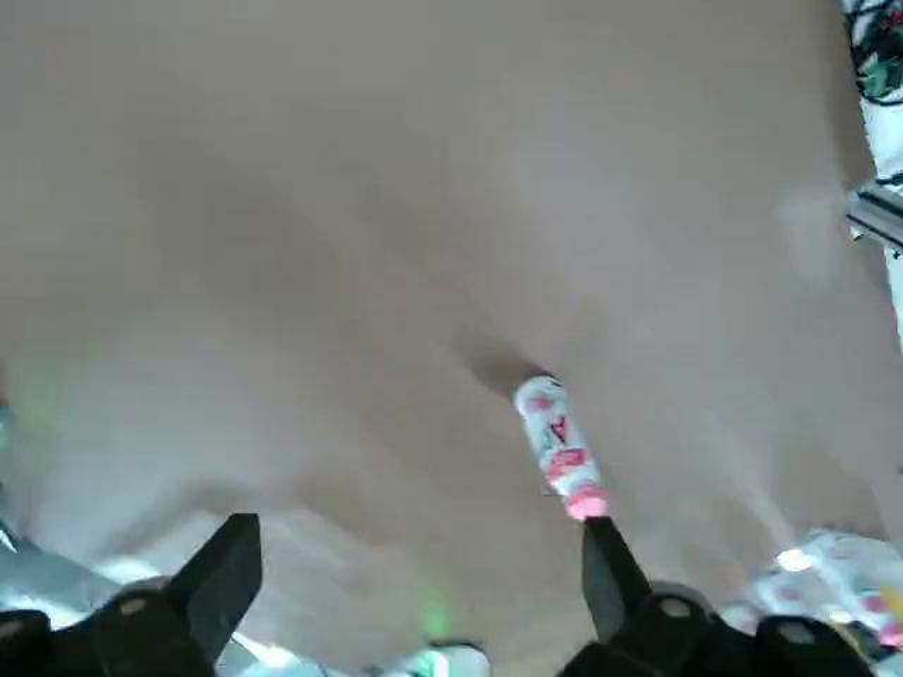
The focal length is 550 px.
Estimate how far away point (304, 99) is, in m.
0.500
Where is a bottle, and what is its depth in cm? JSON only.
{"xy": [566, 461], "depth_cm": 62.4}
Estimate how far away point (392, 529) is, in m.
0.884
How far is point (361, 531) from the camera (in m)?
0.874
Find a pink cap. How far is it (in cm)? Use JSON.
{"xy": [587, 501], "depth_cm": 59.0}
